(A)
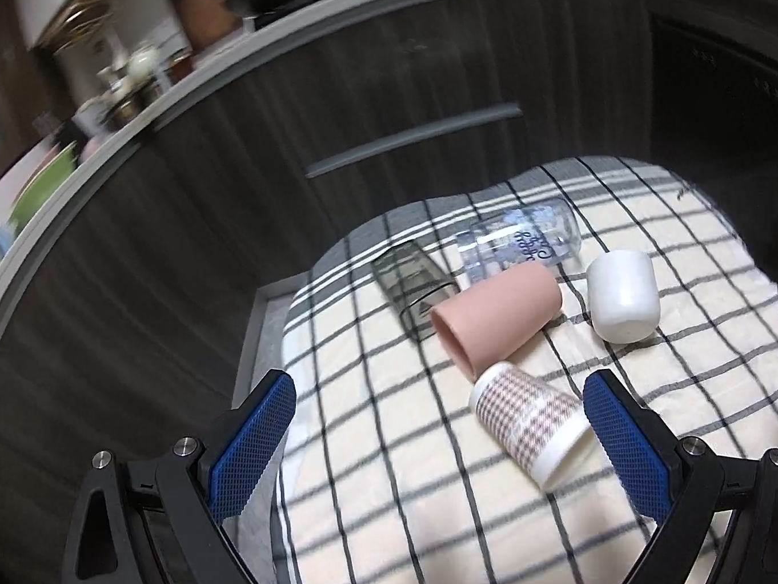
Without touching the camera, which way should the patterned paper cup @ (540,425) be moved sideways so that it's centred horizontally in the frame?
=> Left
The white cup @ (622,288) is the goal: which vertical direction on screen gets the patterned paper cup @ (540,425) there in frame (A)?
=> Up
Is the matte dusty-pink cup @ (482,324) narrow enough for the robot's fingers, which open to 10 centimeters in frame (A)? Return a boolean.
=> True
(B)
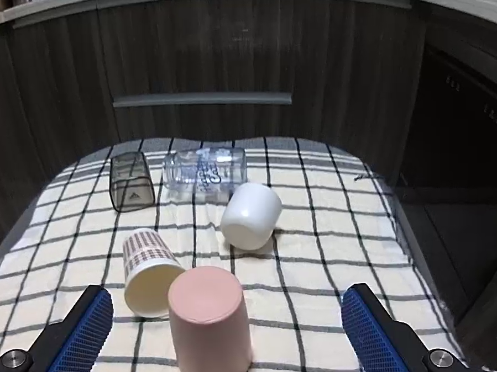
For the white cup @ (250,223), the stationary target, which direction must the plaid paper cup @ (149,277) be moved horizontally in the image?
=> Right
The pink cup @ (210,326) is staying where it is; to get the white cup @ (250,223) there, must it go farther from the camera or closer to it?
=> Closer
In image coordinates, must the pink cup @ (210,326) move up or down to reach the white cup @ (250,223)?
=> Up
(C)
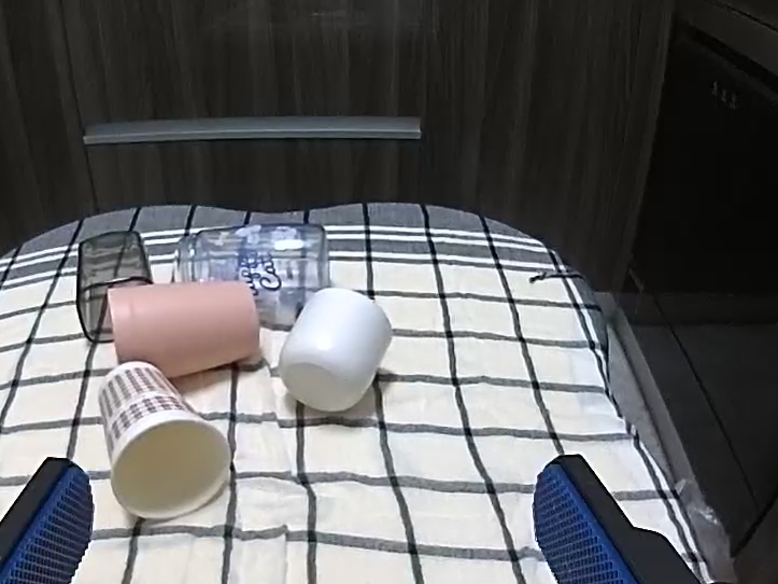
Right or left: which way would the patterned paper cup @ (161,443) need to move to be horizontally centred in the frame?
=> Right
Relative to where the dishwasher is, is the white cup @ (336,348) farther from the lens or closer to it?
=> Closer
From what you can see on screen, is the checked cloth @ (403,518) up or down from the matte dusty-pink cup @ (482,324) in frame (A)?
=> Down
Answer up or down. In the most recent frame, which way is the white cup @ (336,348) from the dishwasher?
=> Down
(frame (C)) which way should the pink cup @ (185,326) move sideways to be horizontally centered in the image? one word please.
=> Right
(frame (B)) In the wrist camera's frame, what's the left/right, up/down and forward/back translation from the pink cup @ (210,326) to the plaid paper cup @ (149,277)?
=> Left 6.5 centimeters, up 1.3 centimeters and forward 9.4 centimeters
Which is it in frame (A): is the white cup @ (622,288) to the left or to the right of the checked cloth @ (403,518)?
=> Right
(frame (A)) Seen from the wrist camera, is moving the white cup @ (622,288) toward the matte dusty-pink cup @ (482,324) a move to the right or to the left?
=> Left
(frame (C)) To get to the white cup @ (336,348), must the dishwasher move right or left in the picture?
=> Left
